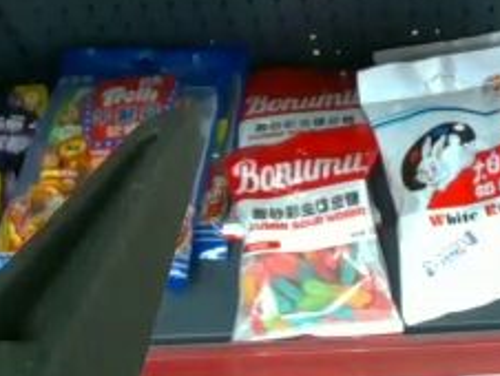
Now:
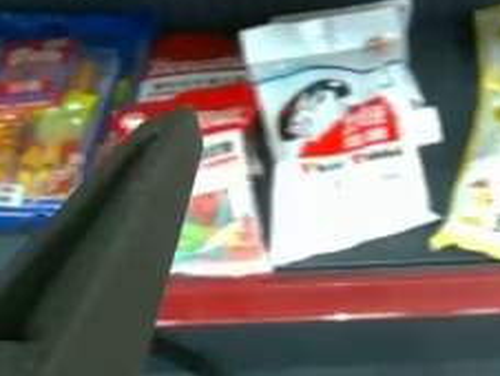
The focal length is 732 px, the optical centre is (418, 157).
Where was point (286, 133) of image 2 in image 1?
[412, 182]
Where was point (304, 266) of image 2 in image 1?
[436, 326]
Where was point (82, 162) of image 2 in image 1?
[192, 212]
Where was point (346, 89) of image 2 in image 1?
[471, 133]
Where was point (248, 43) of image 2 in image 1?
[361, 83]
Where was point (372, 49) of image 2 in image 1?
[493, 89]
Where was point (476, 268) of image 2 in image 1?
out of view
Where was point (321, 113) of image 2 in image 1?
[447, 160]
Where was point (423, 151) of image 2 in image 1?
out of view
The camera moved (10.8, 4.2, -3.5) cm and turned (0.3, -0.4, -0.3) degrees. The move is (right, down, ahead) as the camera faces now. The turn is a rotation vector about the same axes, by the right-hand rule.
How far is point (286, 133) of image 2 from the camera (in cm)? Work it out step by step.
Match in image 1: (412, 182)
Lens distortion: small
Without the rotation = (412, 182) rotated by (-0.3, 0.4, 0.3) degrees = (417, 186)
Parallax in x = 417 - 286 = 131 px
Pixels from centre = 417 - 418 = -1 px
Depth = (focal length × move right - pixels from centre × move ahead) / parallax = (732 × 10.8 - (-1) × (-3.5)) / 131 = (7905.6 - 3.5) / 131 = 7902.1 / 131 = 60.3 cm
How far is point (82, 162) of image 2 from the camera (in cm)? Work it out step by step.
Match in image 1: (192, 212)
Lens distortion: small
Without the rotation = (192, 212) rotated by (-0.3, 0.4, 0.3) degrees = (197, 215)
Parallax in x = 197 - 82 = 115 px
Pixels from centre = 197 - 418 = -221 px
Depth = (focal length × move right - pixels from centre × move ahead) / parallax = (732 × 10.8 - (-221) × (-3.5)) / 115 = (7905.6 - 773.5) / 115 = 7132.1 / 115 = 62.0 cm
